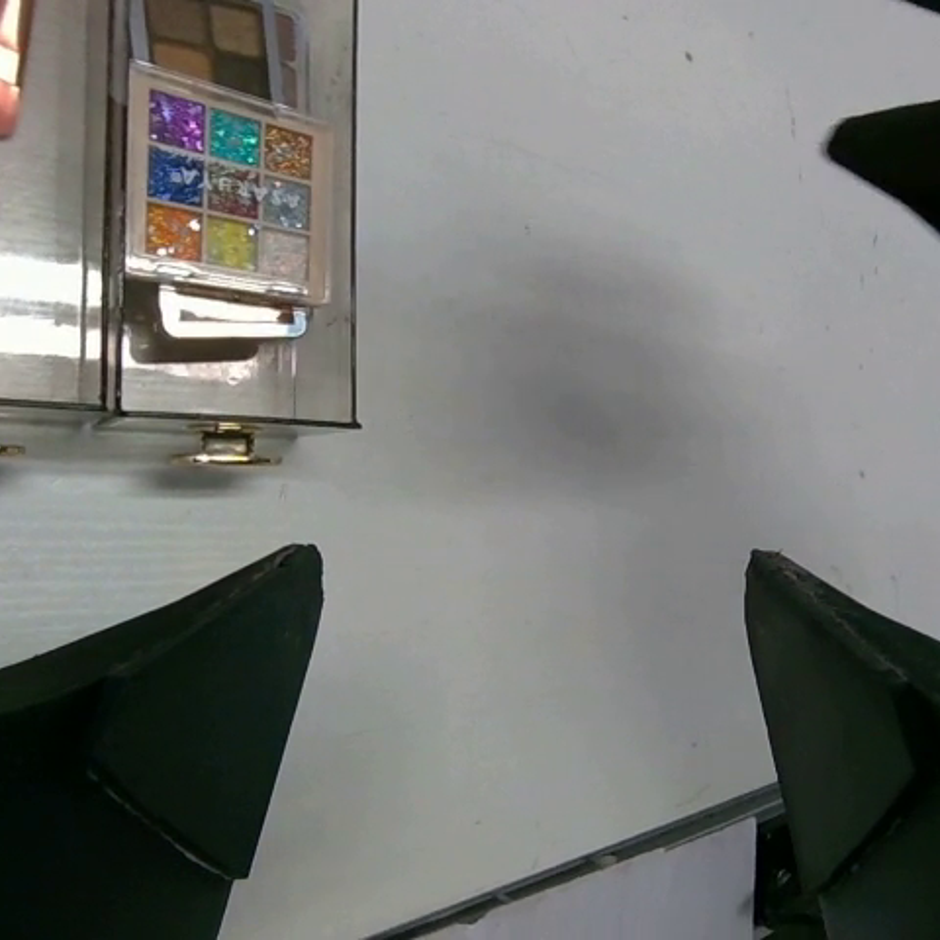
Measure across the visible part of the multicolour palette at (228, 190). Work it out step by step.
Real size ≈ 7.2 cm
Endpoints: (226, 290), (231, 92)
Size in pixels = √((231 - 226)² + (290 - 92)²) = 198 px
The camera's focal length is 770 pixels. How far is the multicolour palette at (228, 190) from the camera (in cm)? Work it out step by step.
Depth = focal length · real size / size in pixels = 770 · 7.2 / 198 = 28.0 cm
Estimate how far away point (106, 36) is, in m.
0.257
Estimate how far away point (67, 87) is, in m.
0.278
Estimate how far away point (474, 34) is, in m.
0.389
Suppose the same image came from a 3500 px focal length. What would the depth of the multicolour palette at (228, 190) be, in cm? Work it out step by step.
Depth = focal length · real size / size in pixels = 3500 · 7.2 / 198 = 127.3 cm
